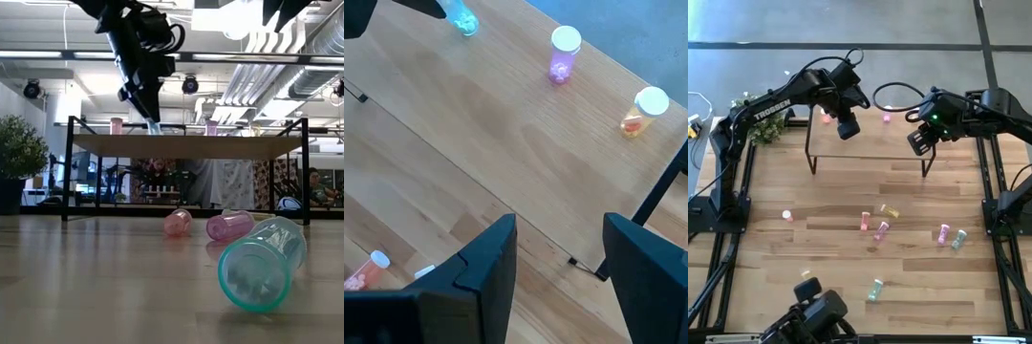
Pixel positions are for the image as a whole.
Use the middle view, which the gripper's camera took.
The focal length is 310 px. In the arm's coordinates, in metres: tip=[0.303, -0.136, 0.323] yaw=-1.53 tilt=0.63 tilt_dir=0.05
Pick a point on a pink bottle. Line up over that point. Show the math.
Pink bottle: pixel (563, 53)
Going straight down, the gripper lands at: (546, 250)
Gap right in the picture ≈ 0.013 m
Gap up in the picture ≈ 0.165 m
Picture right, in the arm's axes = (cos(yaw), sin(yaw)) = (cos(-1.53), sin(-1.53)) = (0.041, -0.999)
Picture up, in the arm's axes = (-sin(yaw), cos(yaw)) = (0.999, 0.041)
Move = gap right × picture right + gap up × picture up = 0.013 × (0.041, -0.999) + 0.165 × (0.999, 0.041) = (0.165, -0.006) m
New position = tip + move = (0.303, -0.136) + (0.165, -0.006) = (0.468, -0.142) m
Distance to move = √(0.165² + (-0.006)²) = 0.165 m
Lined up already (within 0.02 m)? 0.165 ≥ 0.02, so no
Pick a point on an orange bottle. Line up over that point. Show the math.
Orange bottle: pixel (644, 110)
Going straight down, the gripper lands at: (546, 250)
Gap right in the picture ≈ 0.080 m
Gap up in the picture ≈ 0.109 m
Picture right, in the arm's axes = (cos(yaw), sin(yaw)) = (cos(-1.53), sin(-1.53)) = (0.041, -0.999)
Picture up, in the arm's axes = (-sin(yaw), cos(yaw)) = (0.999, 0.041)
Move = gap right × picture right + gap up × picture up = 0.080 × (0.041, -0.999) + 0.109 × (0.999, 0.041) = (0.112, -0.075) m
New position = tip + move = (0.303, -0.136) + (0.112, -0.075) = (0.415, -0.211) m
Distance to move = √(0.112² + (-0.075)²) = 0.135 m
Lined up already (within 0.02 m)? 0.135 ≥ 0.02, so no
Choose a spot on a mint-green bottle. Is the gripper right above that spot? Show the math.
Mint-green bottle: pixel (460, 19)
Going straight down, the gripper lands at: (546, 250)
Gap right in the picture ≈ -0.092 m
Gap up in the picture ≈ 0.231 m
Picture right, in the arm's axes = (cos(yaw), sin(yaw)) = (cos(-1.53), sin(-1.53)) = (0.041, -0.999)
Picture up, in the arm's axes = (-sin(yaw), cos(yaw)) = (0.999, 0.041)
Move = gap right × picture right + gap up × picture up = -0.092 × (0.041, -0.999) + 0.231 × (0.999, 0.041) = (0.227, 0.101) m
New position = tip + move = (0.303, -0.136) + (0.227, 0.101) = (0.530, -0.035) m
Distance to move = √(0.227² + 0.101²) = 0.248 m
Lined up (within 0.02 m)? 0.248 ≥ 0.02, so no
